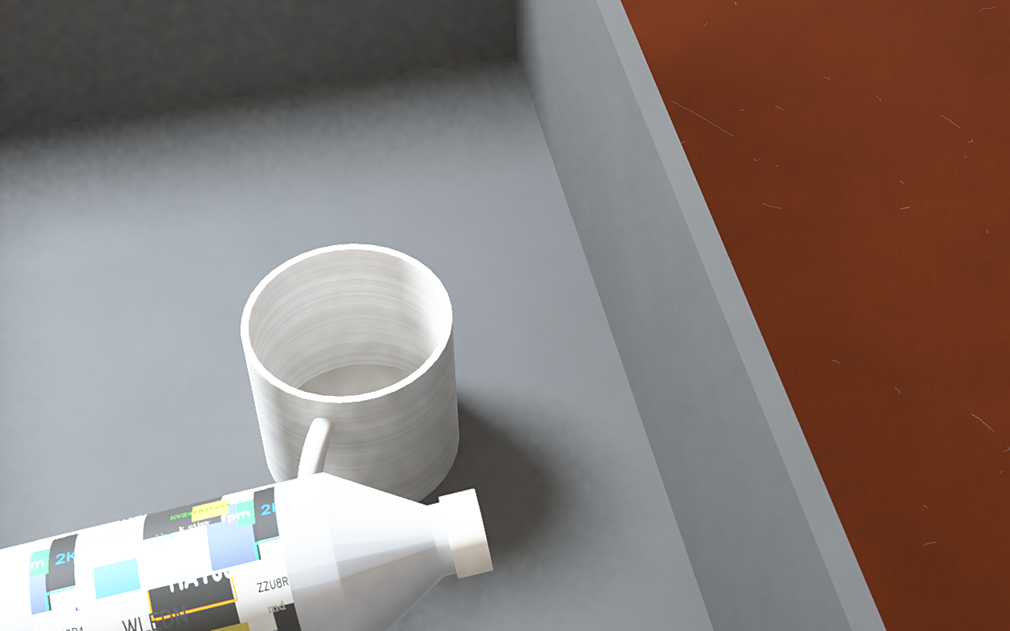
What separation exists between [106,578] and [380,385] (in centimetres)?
24.9

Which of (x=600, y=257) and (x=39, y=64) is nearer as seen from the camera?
(x=600, y=257)

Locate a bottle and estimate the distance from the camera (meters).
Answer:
(248,563), 0.566 meters

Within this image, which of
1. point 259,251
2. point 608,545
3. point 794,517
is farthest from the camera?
point 259,251

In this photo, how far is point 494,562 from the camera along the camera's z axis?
733mm

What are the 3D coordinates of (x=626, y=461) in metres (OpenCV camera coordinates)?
(0.056, 0.067, 0.769)

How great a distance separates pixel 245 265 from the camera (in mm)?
855

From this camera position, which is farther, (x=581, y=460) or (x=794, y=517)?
(x=581, y=460)

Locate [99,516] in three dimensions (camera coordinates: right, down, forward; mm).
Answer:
(-183, 91, 753)

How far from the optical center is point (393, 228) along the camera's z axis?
0.872 metres

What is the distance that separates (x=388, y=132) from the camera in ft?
3.022

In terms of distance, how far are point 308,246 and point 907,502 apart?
32.7 centimetres

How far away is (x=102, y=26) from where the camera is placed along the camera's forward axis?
0.888m

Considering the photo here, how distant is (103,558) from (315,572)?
7.3 centimetres

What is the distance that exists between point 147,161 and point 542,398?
0.889 ft

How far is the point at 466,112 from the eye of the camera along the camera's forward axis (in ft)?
3.055

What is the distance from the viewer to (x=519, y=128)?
0.922 metres

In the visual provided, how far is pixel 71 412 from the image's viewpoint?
793 mm
